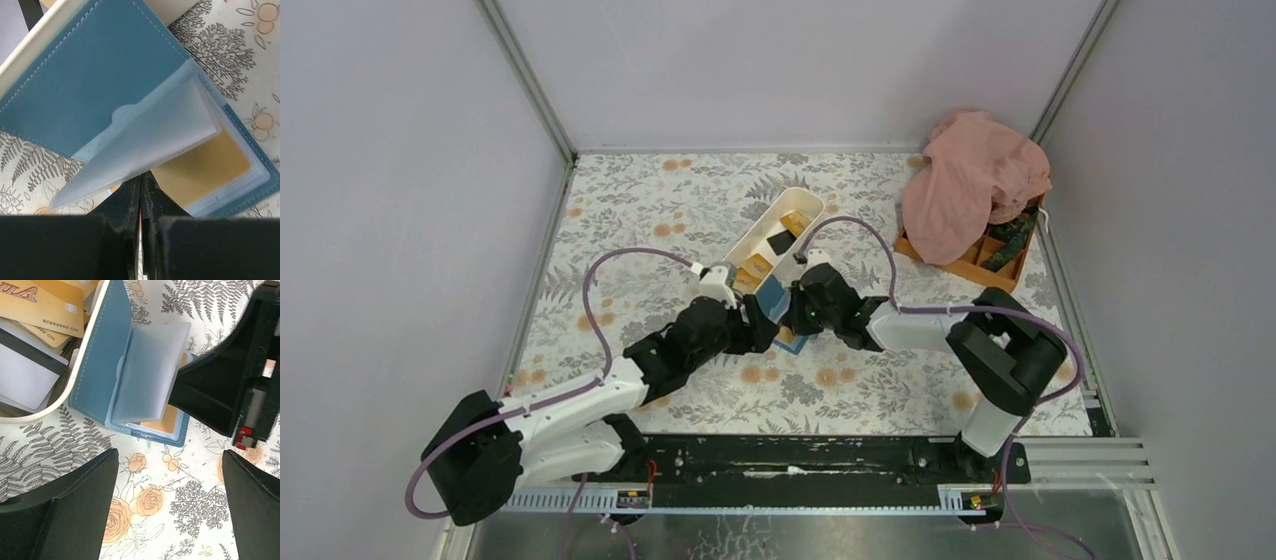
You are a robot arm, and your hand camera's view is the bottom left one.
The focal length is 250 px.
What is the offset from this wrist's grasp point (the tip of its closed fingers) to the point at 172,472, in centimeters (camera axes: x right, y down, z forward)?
(1.5, 3.3, 10.4)

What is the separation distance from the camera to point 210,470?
269 mm

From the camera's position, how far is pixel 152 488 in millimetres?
243

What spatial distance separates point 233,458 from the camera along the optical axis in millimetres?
119

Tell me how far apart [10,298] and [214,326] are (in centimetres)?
20.7

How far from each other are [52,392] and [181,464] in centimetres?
14.3

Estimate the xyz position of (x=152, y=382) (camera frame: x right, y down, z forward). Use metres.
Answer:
(0.010, -0.030, 0.198)

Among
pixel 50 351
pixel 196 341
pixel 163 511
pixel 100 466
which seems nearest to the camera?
pixel 100 466

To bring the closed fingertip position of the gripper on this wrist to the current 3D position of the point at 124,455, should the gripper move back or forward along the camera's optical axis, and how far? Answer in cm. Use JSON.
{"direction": "forward", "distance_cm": 8.9}

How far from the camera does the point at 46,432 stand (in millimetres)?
215

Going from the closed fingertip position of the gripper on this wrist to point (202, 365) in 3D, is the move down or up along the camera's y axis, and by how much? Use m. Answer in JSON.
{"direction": "up", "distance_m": 0.059}

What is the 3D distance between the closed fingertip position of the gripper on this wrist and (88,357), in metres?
0.079

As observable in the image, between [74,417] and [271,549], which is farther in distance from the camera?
[74,417]

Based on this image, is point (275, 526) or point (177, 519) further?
point (177, 519)

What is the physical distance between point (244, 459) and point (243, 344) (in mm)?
73

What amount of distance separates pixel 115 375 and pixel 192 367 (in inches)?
2.64

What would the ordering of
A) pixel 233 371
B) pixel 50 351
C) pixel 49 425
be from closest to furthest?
pixel 233 371
pixel 50 351
pixel 49 425

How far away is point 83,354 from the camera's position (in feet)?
0.507

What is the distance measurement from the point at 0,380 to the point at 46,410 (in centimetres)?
4.6

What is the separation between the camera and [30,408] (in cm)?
16.4

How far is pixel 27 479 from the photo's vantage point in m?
0.207

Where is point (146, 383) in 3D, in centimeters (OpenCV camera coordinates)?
(0.6, -2.9, 20.2)

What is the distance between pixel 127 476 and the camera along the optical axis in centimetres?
23.6

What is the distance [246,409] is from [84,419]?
5.42 inches

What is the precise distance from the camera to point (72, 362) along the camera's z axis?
0.164 m

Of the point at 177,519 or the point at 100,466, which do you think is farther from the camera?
the point at 177,519

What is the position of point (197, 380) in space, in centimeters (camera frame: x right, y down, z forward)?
(4.3, -3.0, 18.3)
